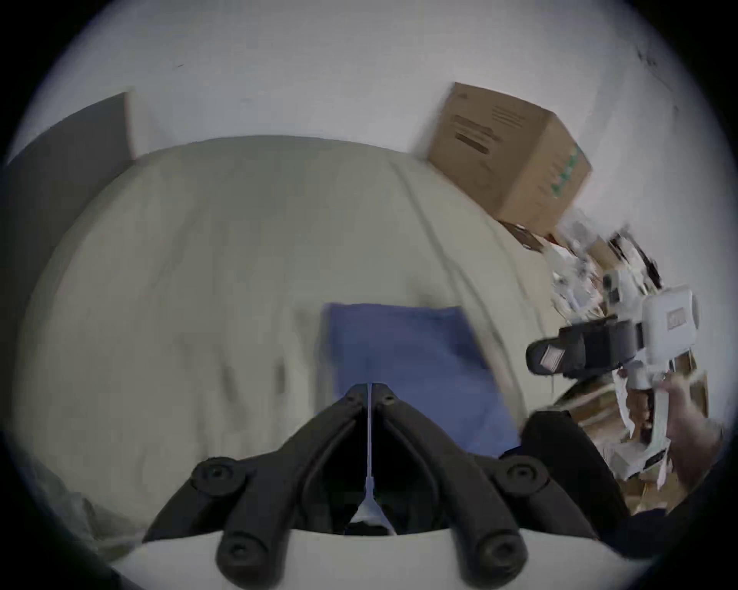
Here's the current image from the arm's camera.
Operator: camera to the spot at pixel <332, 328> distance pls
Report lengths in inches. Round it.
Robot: I'd estimate 10 inches.
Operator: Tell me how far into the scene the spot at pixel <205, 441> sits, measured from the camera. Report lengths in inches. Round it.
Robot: Depth: 5 inches.
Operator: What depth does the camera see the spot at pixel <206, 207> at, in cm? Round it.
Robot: I'd say 34 centimeters.
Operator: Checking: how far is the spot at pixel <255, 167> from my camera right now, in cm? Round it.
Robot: It's roughly 49 centimeters from the lens.
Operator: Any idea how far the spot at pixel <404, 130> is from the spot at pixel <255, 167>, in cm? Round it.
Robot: My estimate is 80 centimeters.
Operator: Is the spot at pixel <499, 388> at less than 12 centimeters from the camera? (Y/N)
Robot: N
